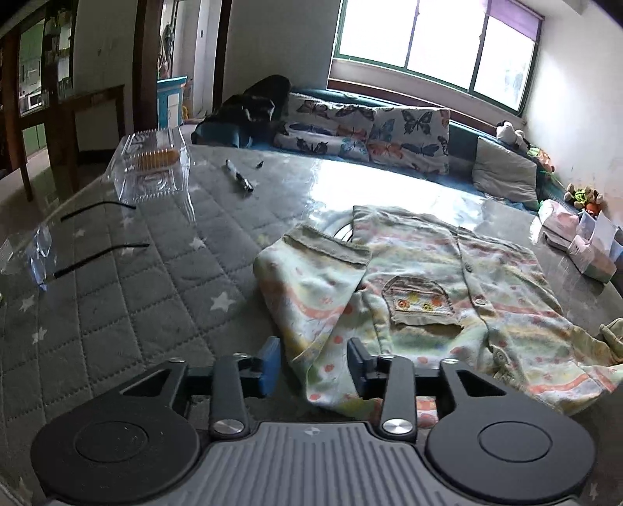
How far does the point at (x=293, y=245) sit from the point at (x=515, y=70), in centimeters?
about 338.6 centimeters
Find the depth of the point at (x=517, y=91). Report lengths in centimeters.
about 205.4 centimeters
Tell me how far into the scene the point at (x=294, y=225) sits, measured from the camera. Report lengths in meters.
about 0.376 meters
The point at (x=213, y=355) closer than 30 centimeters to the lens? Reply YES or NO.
YES
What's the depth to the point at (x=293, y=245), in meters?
about 0.328 meters
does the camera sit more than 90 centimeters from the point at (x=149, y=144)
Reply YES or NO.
NO
